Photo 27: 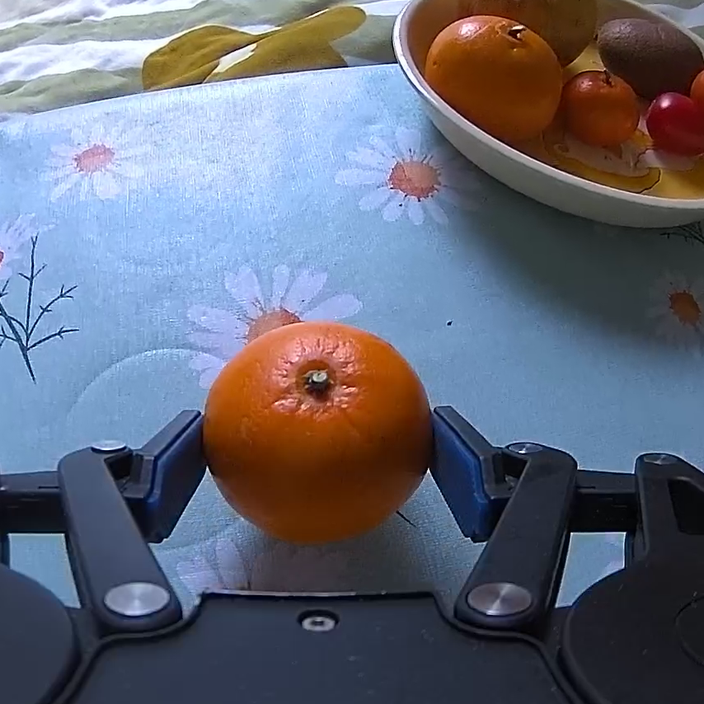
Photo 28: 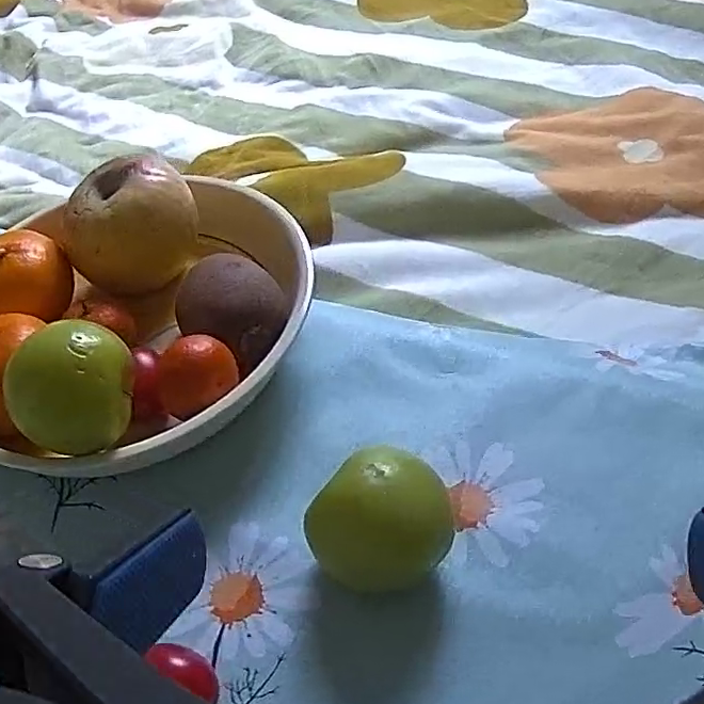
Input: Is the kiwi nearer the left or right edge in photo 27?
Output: Right
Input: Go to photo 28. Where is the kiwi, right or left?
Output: Left
